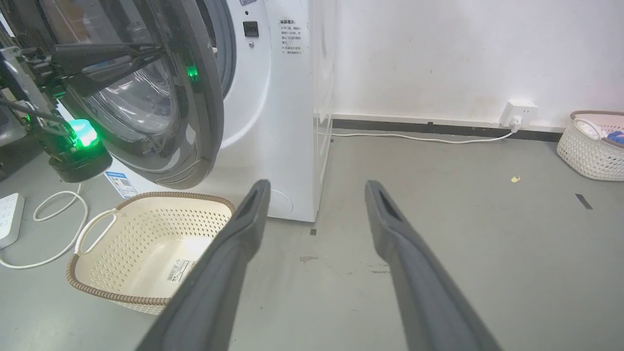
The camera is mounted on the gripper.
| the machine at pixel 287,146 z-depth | 48cm |
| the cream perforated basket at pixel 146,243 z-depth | 60cm |
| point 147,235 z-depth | 60cm |
